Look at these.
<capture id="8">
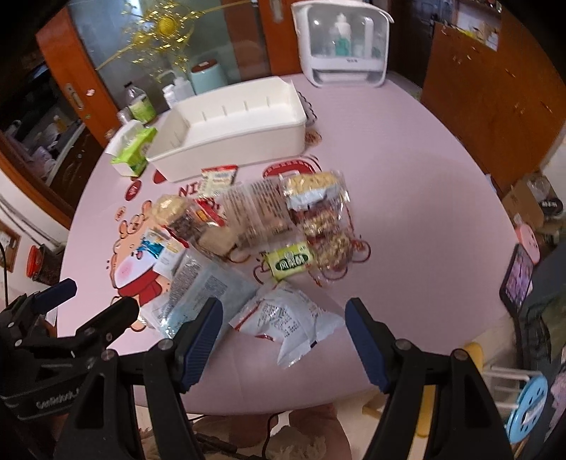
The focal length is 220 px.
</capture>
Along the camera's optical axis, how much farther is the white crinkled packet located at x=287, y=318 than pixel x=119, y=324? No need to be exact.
128mm.

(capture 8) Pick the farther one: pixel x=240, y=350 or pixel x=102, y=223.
Pixel x=102, y=223.

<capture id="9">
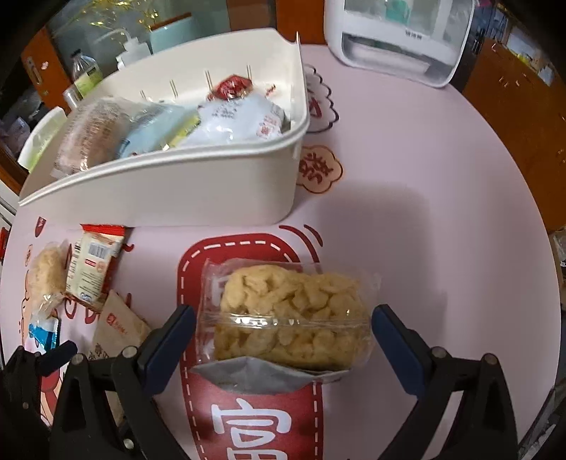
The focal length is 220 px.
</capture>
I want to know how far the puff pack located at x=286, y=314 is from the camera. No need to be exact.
110mm.

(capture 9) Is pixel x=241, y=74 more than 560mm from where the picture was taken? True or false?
False.

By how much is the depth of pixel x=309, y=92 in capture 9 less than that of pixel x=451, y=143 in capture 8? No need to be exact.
158mm.

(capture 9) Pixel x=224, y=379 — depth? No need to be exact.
90mm.

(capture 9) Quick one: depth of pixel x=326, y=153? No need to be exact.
189mm.

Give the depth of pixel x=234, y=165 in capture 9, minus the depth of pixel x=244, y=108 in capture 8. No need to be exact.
-407mm.

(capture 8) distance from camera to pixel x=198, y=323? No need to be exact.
93mm.

